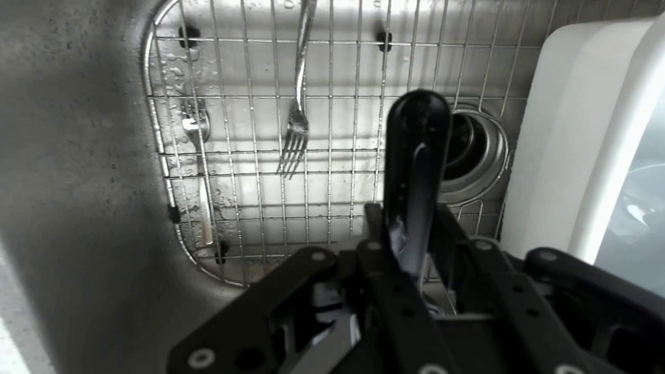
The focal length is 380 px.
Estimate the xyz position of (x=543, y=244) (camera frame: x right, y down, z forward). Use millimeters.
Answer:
(191, 51, 350)

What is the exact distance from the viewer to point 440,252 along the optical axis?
14.8 centimetres

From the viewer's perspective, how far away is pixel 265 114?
1.333ft

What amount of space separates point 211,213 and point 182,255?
0.068 m

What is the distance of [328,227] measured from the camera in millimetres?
475

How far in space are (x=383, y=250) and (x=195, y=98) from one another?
323mm

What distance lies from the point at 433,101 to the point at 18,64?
24.8cm

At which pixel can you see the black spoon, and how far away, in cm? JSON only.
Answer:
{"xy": [417, 155], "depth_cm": 12.3}

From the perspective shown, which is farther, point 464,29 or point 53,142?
point 464,29

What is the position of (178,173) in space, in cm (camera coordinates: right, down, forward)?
(-17.4, -1.6, 42.3)

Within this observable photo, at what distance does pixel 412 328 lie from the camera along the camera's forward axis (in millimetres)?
82

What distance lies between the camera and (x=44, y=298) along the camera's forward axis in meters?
0.250

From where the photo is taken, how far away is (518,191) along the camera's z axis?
417 mm

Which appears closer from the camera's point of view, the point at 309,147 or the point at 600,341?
the point at 600,341

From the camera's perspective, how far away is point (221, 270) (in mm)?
482

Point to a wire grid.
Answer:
(333,124)

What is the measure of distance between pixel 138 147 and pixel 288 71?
0.552 feet

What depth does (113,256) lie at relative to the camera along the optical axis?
0.339m

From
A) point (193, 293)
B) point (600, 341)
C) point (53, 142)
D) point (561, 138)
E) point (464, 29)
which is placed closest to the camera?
point (600, 341)
